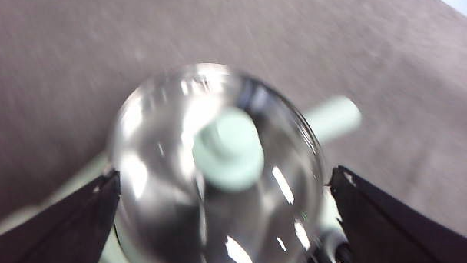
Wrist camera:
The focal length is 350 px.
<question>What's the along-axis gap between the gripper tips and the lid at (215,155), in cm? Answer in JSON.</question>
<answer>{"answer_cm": 9.1}</answer>
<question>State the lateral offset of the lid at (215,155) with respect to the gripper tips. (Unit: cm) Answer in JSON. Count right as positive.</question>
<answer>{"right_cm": -0.8}</answer>
